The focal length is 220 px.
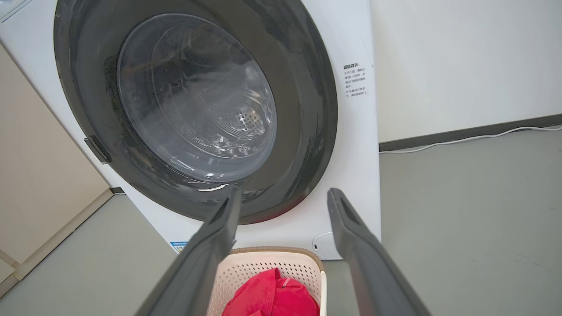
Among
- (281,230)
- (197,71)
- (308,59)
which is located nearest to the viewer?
(308,59)

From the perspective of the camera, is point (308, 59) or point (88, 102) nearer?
point (308, 59)

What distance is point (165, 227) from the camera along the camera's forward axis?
1.936 ft

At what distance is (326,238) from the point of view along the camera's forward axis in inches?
19.82

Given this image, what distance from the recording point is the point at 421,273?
48.3cm

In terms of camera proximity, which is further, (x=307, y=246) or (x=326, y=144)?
(x=307, y=246)

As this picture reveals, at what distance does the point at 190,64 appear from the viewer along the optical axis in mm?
362

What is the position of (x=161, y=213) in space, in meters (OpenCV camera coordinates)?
(-0.308, 0.145, 0.555)

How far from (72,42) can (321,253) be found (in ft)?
2.094

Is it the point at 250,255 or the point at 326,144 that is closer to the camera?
the point at 326,144

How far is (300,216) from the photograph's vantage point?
0.473 m

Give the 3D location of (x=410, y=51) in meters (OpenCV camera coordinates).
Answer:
(0.372, -0.304, 0.590)

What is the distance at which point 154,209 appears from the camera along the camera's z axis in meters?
0.549

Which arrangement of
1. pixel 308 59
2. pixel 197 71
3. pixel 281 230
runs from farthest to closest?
pixel 281 230, pixel 197 71, pixel 308 59

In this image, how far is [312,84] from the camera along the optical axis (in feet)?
0.904

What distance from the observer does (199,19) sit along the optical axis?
0.905 ft

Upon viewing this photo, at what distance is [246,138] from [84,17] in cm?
30.1

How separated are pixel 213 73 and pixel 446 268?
65.1 centimetres

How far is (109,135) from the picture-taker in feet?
1.358

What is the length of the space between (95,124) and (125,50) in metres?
0.165

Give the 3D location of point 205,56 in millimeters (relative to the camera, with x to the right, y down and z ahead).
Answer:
(-121, -167, 346)

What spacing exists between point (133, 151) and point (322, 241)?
46.4 centimetres

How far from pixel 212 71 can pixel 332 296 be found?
54.4 centimetres
